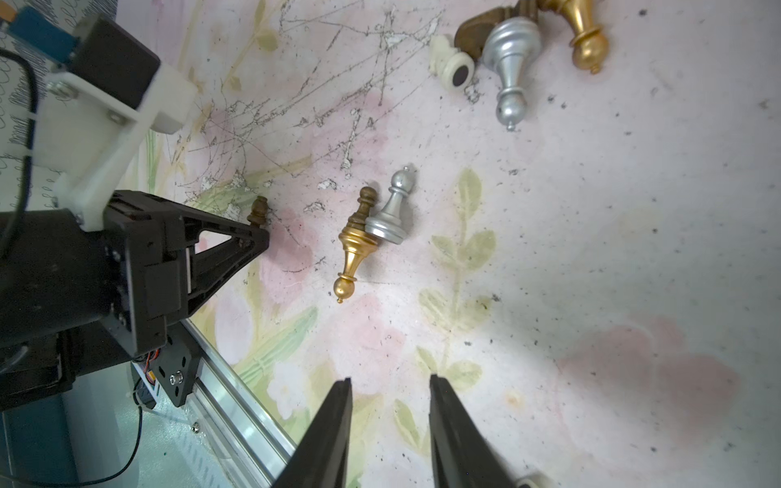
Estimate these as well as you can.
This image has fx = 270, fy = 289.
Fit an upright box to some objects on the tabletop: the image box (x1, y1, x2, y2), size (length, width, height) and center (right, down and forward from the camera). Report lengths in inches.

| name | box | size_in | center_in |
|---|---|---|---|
| white plastic piece | [429, 35, 475, 90] | [1.3, 0.6, 0.7] | [1.2, -3.6, 5.7] |
| silver chess pawn | [365, 166, 414, 244] | [1.5, 0.8, 0.9] | [0.2, -0.8, 6.2] |

